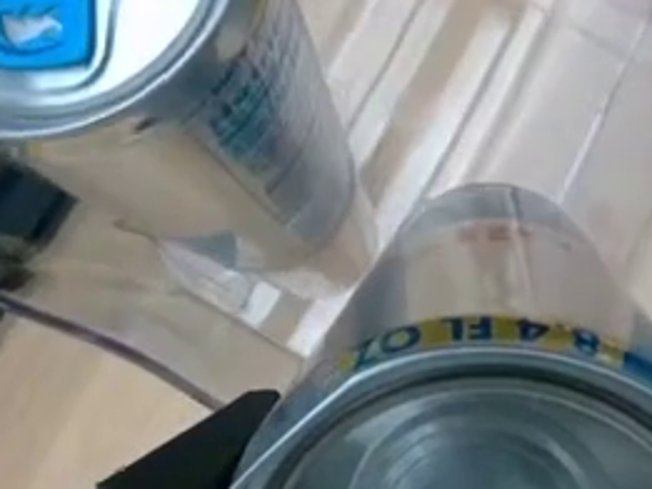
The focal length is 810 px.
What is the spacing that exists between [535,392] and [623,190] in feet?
0.56

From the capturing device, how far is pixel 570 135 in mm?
226

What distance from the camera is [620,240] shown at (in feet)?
0.72

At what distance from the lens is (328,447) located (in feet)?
0.22

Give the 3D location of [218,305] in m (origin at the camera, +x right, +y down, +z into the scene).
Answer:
(-0.030, 0.017, 0.229)

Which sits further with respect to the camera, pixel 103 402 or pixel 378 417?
pixel 103 402

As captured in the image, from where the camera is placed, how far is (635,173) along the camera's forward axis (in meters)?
0.22

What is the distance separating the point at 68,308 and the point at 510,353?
7.41 inches

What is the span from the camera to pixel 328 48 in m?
0.24

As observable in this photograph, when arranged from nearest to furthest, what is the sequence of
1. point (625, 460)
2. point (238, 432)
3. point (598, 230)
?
1. point (625, 460)
2. point (238, 432)
3. point (598, 230)

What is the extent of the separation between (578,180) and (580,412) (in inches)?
6.66

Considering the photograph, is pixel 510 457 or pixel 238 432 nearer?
pixel 510 457

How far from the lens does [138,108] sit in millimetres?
82

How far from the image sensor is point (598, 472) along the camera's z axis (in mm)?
65

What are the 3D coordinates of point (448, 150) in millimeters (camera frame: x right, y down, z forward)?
(35, -26, 229)

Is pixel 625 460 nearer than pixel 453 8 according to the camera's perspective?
Yes

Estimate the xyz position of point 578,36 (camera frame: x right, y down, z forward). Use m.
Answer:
(0.072, -0.059, 0.230)

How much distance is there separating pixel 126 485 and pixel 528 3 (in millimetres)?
196

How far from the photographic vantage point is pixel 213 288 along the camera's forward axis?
230 mm

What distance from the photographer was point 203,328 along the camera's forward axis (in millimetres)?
229

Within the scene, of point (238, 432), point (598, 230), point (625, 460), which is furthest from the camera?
point (598, 230)

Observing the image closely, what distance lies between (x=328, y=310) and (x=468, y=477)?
0.16 metres
